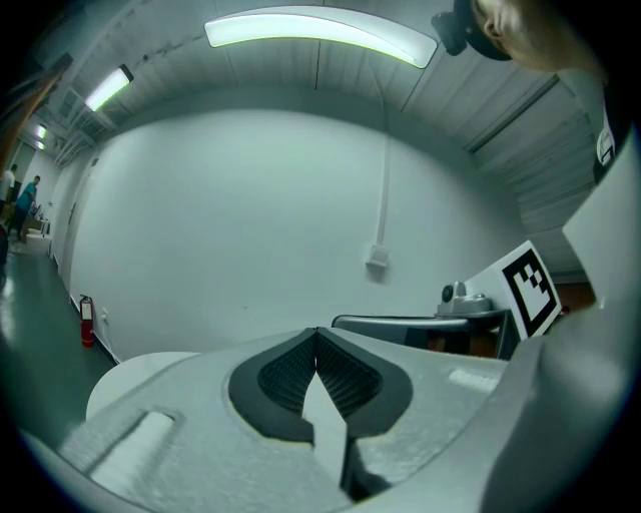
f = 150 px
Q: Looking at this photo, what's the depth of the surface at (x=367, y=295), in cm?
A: 68.2 cm from the camera.
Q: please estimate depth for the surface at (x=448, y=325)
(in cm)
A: Roughly 8.2 cm.
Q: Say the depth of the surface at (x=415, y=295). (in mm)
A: Estimated at 704 mm.
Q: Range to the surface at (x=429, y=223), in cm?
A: I'd estimate 76.8 cm.
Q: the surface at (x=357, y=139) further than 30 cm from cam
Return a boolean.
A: true
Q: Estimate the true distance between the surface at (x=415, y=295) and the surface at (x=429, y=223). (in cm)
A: Roughly 42.4 cm in a straight line.
